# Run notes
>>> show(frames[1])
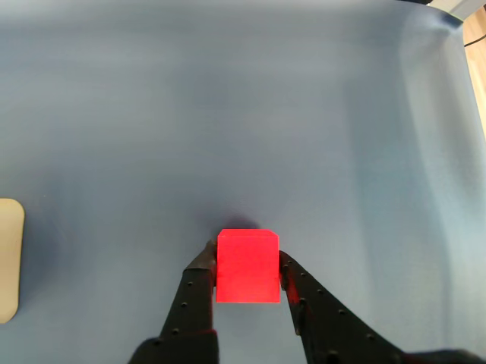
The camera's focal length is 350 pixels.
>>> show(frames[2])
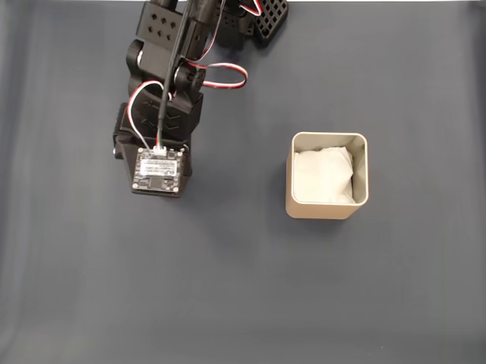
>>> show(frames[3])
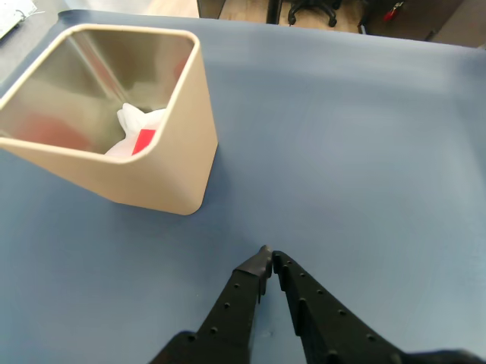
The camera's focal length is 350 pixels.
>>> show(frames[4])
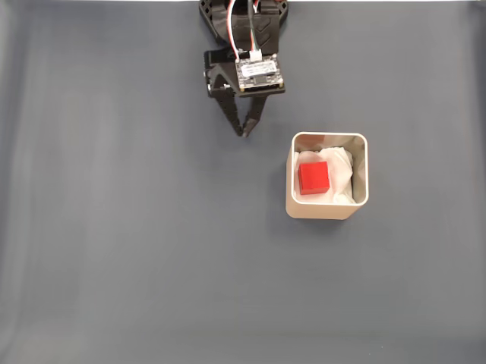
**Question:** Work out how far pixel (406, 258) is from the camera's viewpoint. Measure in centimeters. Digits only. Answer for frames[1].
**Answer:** 19.5

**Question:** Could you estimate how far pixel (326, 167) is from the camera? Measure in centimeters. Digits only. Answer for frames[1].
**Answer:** 20.6

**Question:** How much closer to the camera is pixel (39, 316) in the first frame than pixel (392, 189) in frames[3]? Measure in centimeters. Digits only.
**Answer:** 4.7

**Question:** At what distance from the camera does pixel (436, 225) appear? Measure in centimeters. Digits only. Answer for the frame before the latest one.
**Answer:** 18.7

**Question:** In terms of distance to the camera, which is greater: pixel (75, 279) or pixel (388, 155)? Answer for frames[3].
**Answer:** pixel (388, 155)

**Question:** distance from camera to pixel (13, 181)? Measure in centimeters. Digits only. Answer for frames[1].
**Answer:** 17.0

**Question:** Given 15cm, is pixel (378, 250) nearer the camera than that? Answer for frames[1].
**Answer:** nope

